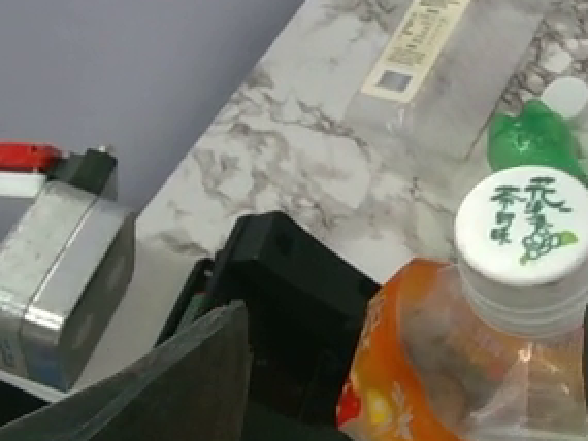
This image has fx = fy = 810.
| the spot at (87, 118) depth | 78 centimetres |
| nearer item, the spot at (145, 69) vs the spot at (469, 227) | The spot at (469, 227) |
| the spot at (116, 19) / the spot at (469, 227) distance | 65 centimetres |
